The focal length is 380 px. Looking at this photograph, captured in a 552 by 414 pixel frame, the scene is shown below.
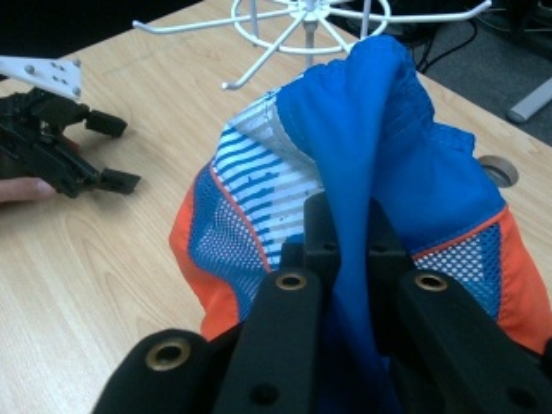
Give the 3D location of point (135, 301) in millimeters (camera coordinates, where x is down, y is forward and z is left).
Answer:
(86, 348, 127)

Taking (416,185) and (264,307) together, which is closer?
(264,307)

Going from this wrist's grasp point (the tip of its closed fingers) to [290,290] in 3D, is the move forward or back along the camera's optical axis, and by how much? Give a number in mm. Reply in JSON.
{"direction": "back", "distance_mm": 42}

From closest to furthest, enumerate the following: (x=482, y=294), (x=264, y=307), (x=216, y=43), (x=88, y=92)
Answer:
(x=264, y=307)
(x=482, y=294)
(x=88, y=92)
(x=216, y=43)

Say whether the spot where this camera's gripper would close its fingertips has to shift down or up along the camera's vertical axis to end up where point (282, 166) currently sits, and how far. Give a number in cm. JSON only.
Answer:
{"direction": "up", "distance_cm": 2.3}

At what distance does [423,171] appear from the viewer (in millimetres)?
121

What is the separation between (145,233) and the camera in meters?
0.39

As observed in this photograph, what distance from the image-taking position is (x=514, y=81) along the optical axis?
1482mm

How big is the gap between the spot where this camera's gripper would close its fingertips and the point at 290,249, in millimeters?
21

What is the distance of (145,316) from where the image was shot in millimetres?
339

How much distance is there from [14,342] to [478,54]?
1866mm

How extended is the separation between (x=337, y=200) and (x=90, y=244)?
1.170 ft

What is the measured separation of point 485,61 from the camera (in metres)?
1.57

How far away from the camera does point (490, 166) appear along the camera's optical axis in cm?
42.4

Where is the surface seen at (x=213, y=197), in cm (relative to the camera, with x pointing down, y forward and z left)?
(-0.4, 14.4, 2.4)

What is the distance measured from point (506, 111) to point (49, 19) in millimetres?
1636

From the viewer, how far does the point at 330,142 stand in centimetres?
10.1

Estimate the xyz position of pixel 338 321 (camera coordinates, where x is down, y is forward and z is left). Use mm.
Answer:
(25, 82, -14)

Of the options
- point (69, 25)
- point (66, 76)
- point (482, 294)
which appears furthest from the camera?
point (69, 25)

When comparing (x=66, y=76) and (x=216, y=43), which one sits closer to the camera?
(x=66, y=76)

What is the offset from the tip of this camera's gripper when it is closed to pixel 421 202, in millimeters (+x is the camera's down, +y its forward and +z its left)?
(-10, 6, -31)

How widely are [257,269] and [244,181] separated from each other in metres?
0.03

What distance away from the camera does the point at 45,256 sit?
379 millimetres

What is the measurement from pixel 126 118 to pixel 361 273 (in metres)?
0.47

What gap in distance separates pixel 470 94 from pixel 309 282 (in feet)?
5.41

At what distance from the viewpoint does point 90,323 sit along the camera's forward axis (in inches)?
13.29

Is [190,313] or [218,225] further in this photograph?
[190,313]
